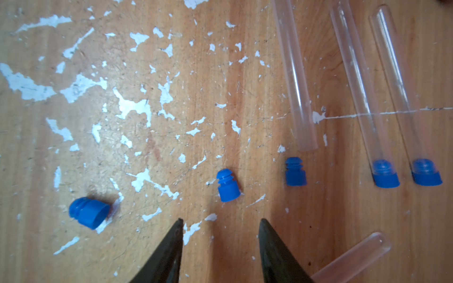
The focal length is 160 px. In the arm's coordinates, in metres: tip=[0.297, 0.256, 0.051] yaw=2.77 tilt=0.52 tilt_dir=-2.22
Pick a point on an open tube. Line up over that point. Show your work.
Open tube: pixel (295, 80)
Spot straight below the gripper: (215, 205)
Error right in the picture ≈ 0.070 m
Error up in the picture ≈ 0.101 m
Picture right, in the arm's axes = (cos(yaw), sin(yaw)) = (cos(2.77), sin(2.77)) = (-0.932, 0.363)
Picture up, in the arm's axes = (-sin(yaw), cos(yaw)) = (-0.363, -0.932)
Move = error right × picture right + error up × picture up = 0.070 × (-0.932, 0.363) + 0.101 × (-0.363, -0.932) = (-0.102, -0.069) m
Target = tip + move = (0.297, 0.256) + (-0.102, -0.069) = (0.195, 0.187) m
Distance to move = √((-0.102)² + (-0.069)²) = 0.123 m
Lined up already (within 0.02 m)? 0.123 ≥ 0.02, so no
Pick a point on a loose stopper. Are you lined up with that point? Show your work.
Loose stopper: pixel (227, 185)
Spot straight below the gripper: (215, 205)
Error right in the picture ≈ 0.007 m
Error up in the picture ≈ 0.018 m
Picture right, in the arm's axes = (cos(yaw), sin(yaw)) = (cos(2.77), sin(2.77)) = (-0.932, 0.363)
Picture up, in the arm's axes = (-sin(yaw), cos(yaw)) = (-0.363, -0.932)
Move = error right × picture right + error up × picture up = 0.007 × (-0.932, 0.363) + 0.018 × (-0.363, -0.932) = (-0.013, -0.014) m
Target = tip + move = (0.297, 0.256) + (-0.013, -0.014) = (0.284, 0.242) m
Distance to move = √((-0.013)² + (-0.014)²) = 0.019 m
Lined up (within 0.02 m)? 0.019 < 0.02, so yes
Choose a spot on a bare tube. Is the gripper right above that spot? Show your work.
Bare tube: pixel (350, 257)
Spot straight below the gripper: (215, 205)
Error right in the picture ≈ 0.127 m
Error up in the picture ≈ -0.049 m
Picture right, in the arm's axes = (cos(yaw), sin(yaw)) = (cos(2.77), sin(2.77)) = (-0.932, 0.363)
Picture up, in the arm's axes = (-sin(yaw), cos(yaw)) = (-0.363, -0.932)
Move = error right × picture right + error up × picture up = 0.127 × (-0.932, 0.363) + (-0.049) × (-0.363, -0.932) = (-0.101, 0.092) m
Target = tip + move = (0.297, 0.256) + (-0.101, 0.092) = (0.196, 0.348) m
Distance to move = √((-0.101)² + 0.092²) = 0.137 m
Lined up (within 0.02 m)? 0.137 ≥ 0.02, so no
